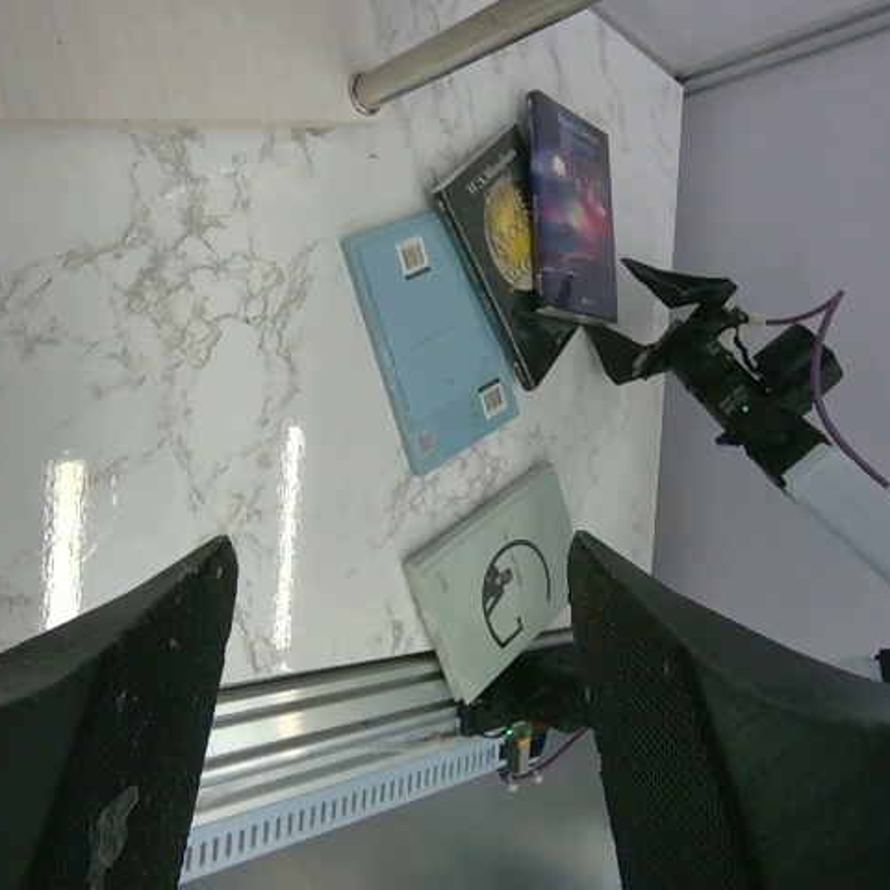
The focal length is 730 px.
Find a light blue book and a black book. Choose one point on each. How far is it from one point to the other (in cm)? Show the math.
Light blue book: pixel (445, 375), depth ≈ 66.6 cm
Black book: pixel (479, 199), depth ≈ 66.0 cm
Offset across the image ≈ 16.3 cm
Depth offset = 66.6 - 66.0 = 0.6 cm
Total distance = sqrt(offset across the image^2 + depth offset^2) = sqrt(16.3^2 + 0.6^2) = 16.3 cm
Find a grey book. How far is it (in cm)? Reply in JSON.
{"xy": [488, 583], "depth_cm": 70.3}
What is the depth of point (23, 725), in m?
0.066
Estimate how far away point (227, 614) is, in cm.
13.6
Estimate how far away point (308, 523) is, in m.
0.588
